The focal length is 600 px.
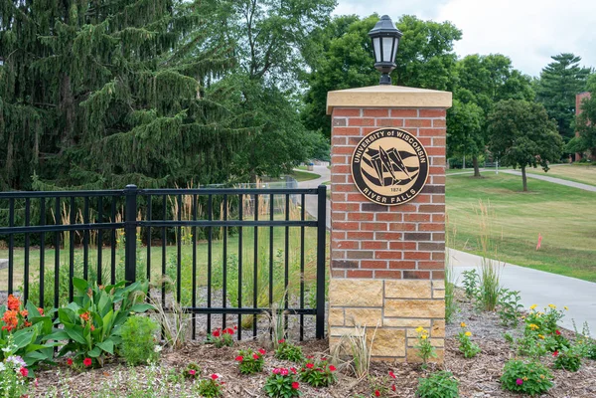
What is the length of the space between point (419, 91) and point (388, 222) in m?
1.01

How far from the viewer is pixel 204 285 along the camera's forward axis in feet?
24.8

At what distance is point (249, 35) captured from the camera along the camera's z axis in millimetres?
28984

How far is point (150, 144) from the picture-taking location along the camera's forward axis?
14117 mm

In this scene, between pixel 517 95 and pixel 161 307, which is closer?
pixel 161 307

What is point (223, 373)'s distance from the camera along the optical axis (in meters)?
4.06

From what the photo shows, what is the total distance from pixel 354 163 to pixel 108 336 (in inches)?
84.9

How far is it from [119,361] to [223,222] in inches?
50.9

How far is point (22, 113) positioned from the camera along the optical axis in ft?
47.4

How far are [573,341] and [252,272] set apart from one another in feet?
9.99

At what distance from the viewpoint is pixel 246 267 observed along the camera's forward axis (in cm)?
621

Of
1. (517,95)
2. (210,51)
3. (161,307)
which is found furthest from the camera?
(517,95)

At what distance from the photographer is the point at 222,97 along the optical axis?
1736cm

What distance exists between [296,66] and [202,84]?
13048 millimetres

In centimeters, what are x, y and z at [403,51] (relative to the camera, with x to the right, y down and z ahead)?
(594, -829, 3347)

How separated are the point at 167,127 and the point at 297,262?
8.48 m

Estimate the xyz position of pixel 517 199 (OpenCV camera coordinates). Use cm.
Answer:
(1302, 3, 3541)

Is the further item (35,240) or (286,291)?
(35,240)

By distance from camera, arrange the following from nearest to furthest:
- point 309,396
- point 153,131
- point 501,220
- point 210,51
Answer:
point 309,396
point 153,131
point 210,51
point 501,220

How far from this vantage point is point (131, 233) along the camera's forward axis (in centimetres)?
486

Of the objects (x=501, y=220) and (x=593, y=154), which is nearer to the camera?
(x=501, y=220)

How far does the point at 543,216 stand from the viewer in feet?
86.7

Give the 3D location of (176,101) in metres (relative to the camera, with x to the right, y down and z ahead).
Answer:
(-3.14, -2.50, 15.37)
